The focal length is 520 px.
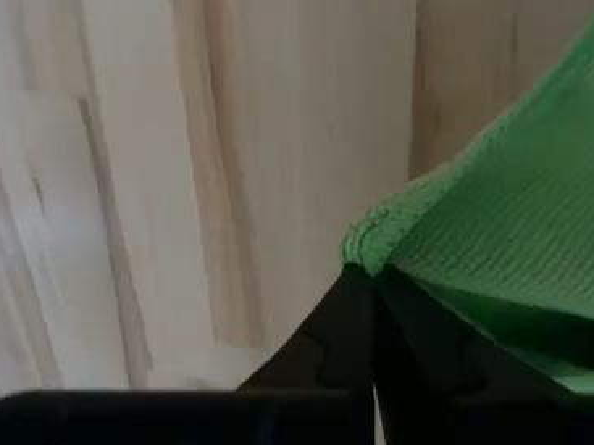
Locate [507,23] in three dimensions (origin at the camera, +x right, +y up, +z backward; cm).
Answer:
(6.7, 6.4, -16.0)

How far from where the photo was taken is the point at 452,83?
174mm

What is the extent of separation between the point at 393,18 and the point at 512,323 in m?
0.105

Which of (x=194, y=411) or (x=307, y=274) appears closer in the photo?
(x=194, y=411)

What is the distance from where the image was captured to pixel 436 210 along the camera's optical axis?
11.4 centimetres

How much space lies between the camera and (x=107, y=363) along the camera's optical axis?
302 millimetres

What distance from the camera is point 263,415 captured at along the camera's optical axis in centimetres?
3.5

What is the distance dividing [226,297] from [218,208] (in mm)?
47

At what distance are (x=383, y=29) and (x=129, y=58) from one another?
104mm

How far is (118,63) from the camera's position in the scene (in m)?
0.215

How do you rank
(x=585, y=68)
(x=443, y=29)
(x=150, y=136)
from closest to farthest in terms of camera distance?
(x=585, y=68) < (x=443, y=29) < (x=150, y=136)

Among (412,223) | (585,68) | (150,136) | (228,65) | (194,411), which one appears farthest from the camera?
(150,136)

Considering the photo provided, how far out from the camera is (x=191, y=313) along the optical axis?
26.3 cm

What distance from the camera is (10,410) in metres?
0.036

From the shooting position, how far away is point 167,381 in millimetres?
292

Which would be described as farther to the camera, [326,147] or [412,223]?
[326,147]

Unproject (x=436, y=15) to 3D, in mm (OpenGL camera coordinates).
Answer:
(46, 68, -166)

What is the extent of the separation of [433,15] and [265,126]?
0.246 ft

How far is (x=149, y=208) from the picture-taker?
242 millimetres

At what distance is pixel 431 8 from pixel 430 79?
2.3cm

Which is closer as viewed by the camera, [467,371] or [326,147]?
[467,371]

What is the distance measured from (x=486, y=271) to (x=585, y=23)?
0.301ft

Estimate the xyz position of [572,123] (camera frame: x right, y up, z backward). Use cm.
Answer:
(7.6, 2.7, -13.8)
